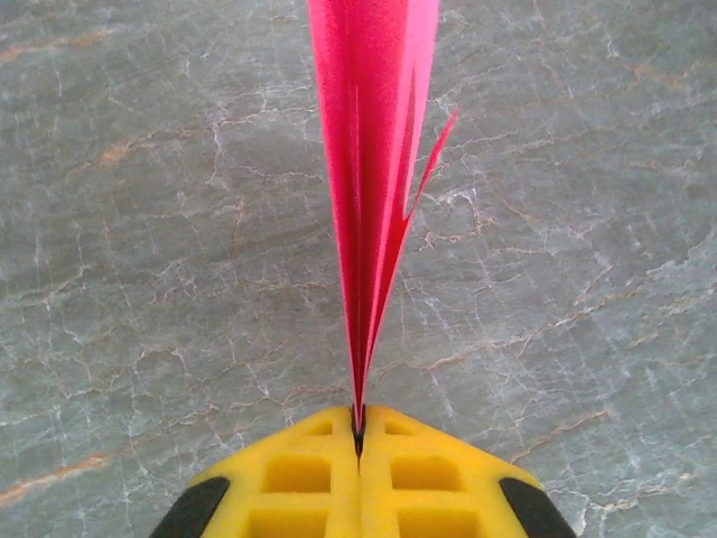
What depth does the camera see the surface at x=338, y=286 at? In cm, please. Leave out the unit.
23.5
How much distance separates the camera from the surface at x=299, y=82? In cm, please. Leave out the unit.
28.9
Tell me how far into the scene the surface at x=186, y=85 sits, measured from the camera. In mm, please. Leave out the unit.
282
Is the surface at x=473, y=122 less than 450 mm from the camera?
yes
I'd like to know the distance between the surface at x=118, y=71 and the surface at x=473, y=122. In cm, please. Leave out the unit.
23.4
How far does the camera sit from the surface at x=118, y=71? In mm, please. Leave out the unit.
283
